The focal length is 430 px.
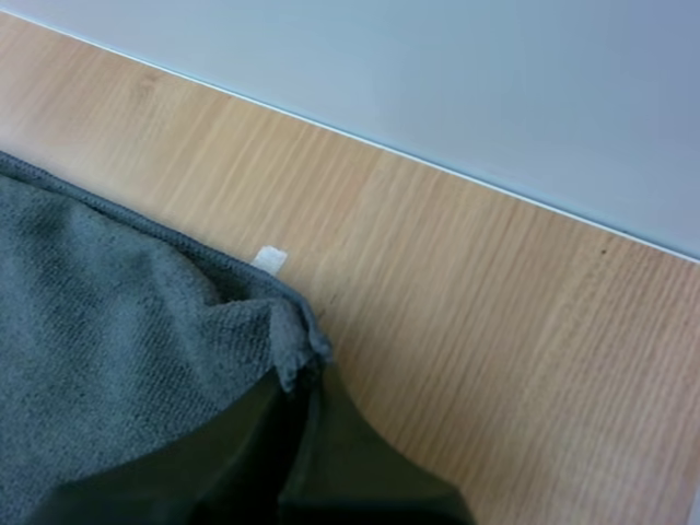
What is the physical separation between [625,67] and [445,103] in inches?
2.64

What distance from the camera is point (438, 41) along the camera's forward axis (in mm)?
179

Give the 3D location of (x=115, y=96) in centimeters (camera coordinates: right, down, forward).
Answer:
(-12.1, -8.6, 21.3)

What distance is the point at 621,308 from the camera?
0.14 m

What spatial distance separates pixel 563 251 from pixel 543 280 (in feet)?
0.04

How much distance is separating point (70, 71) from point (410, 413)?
244 mm

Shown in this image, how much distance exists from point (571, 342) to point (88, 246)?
7.11 inches

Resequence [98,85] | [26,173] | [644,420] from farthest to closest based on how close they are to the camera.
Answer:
[98,85]
[26,173]
[644,420]

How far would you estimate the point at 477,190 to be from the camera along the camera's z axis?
0.16m

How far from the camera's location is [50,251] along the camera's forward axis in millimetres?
166

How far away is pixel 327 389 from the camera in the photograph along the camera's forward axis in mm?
97

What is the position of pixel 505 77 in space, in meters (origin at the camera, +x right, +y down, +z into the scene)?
(0.060, -0.075, 0.168)

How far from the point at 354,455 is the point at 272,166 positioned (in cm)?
14.2

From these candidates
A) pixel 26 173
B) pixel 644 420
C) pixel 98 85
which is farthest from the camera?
pixel 98 85

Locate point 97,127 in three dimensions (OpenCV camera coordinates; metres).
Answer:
(-0.127, -0.069, 0.208)

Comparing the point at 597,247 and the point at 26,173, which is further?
the point at 26,173

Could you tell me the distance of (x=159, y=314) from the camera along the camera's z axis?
0.492 ft

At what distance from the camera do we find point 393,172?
170 mm

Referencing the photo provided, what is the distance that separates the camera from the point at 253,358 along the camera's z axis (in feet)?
0.44

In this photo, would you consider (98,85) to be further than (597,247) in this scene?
Yes

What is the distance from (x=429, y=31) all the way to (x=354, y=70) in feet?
0.12

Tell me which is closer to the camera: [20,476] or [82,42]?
[20,476]

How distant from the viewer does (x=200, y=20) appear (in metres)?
0.21
